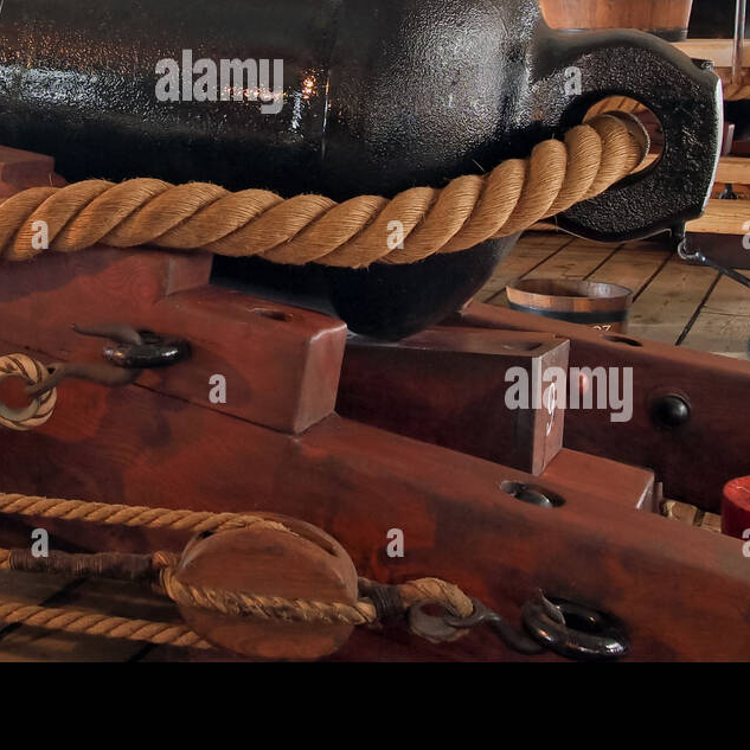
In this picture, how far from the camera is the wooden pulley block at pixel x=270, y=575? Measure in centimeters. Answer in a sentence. The range from the camera to the wooden pulley block at pixel x=270, y=575 is 258.3 centimeters.
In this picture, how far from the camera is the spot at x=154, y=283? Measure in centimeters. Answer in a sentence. The range from the camera to the spot at x=154, y=283 is 274.6 centimeters.
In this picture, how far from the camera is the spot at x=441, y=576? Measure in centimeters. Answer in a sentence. The range from the camera to the spot at x=441, y=576 is 262.6 centimeters.
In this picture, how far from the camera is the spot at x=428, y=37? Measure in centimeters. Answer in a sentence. The range from the camera to the spot at x=428, y=37 is 277.9 centimeters.
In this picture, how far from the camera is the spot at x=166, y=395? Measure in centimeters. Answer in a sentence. The range from the camera to the spot at x=166, y=395 is 273.6 centimeters.
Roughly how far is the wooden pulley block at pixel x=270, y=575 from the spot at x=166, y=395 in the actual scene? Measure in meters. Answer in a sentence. The distance of the wooden pulley block at pixel x=270, y=575 from the spot at x=166, y=395 is about 0.302 meters.
